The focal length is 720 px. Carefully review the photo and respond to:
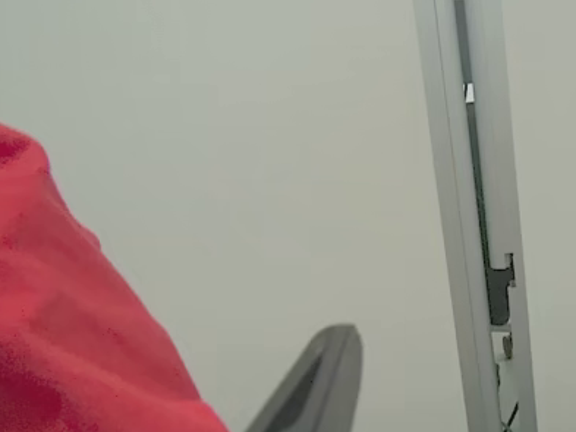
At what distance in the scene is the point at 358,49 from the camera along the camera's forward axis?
68.4 cm

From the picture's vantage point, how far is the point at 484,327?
69.4 centimetres

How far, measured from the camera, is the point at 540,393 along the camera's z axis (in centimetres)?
69.2

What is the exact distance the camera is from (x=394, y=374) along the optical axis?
725 mm

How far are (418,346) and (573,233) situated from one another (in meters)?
0.190

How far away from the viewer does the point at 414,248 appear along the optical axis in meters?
0.699

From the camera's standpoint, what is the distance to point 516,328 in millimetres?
688

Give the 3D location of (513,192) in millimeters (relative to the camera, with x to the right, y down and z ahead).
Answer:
(211, -22, 667)

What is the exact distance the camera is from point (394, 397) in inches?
28.73

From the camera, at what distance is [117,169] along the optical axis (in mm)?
771

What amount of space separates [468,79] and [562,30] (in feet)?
0.325

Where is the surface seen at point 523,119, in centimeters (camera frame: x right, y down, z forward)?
(21.7, -9.1, 65.2)

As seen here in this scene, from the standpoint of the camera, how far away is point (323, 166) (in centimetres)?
71.2

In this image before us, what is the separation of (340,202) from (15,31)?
1.129 feet

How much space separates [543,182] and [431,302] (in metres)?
0.161

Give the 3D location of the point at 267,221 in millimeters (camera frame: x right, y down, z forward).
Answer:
(-16, 6, 737)
